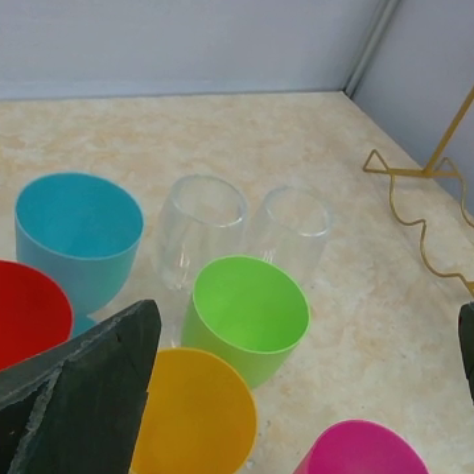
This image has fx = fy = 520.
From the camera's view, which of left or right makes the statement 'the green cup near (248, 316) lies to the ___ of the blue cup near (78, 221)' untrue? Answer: Left
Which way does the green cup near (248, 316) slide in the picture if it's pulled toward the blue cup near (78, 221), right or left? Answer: Left
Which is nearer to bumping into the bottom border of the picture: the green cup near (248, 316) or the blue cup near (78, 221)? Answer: The green cup
